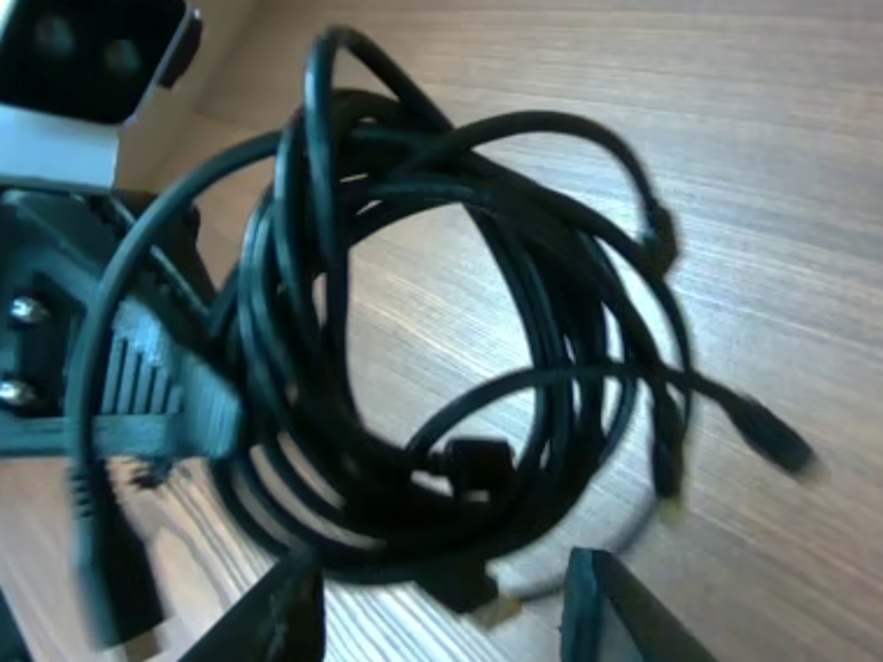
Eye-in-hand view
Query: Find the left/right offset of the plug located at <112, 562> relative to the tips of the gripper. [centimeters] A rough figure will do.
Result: left: 7 cm
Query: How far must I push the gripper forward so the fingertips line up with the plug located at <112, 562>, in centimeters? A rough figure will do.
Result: 5 cm
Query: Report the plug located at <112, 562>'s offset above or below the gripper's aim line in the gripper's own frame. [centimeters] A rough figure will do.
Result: down: 4 cm
